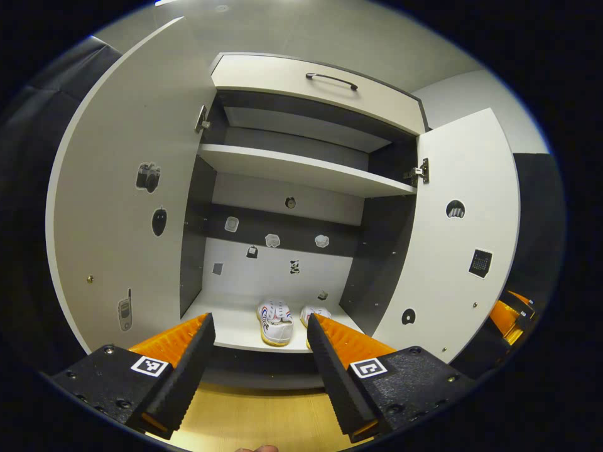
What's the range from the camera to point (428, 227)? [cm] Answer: approx. 36.4 cm
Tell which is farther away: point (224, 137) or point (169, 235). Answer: point (224, 137)
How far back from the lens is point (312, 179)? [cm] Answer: approx. 51.4 cm
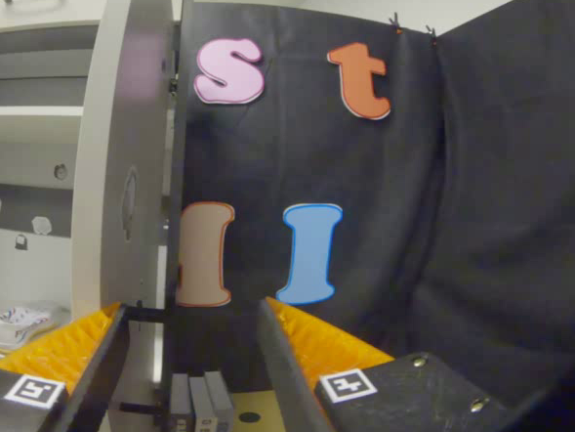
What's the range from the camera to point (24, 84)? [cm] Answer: approx. 46.0 cm
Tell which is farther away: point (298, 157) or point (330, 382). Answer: point (298, 157)
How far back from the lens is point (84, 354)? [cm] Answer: approx. 8.7 cm
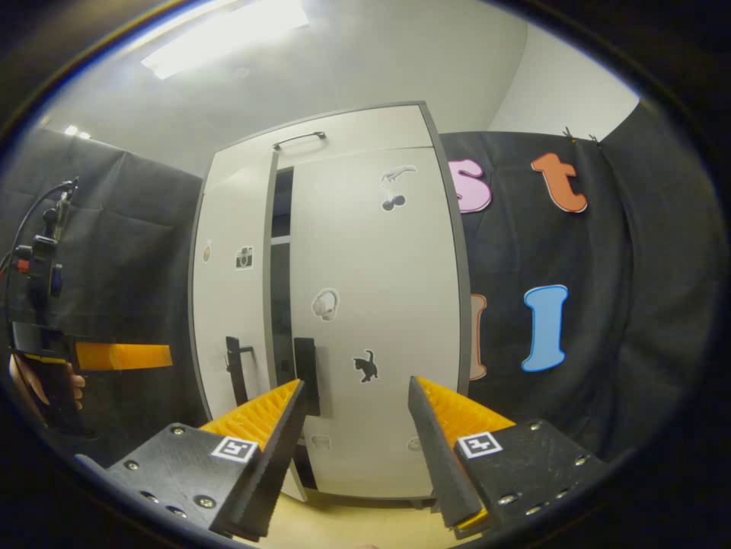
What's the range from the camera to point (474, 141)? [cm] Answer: approx. 70.9 cm
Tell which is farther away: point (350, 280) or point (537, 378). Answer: point (537, 378)
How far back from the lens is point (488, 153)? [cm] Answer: approx. 68.1 cm
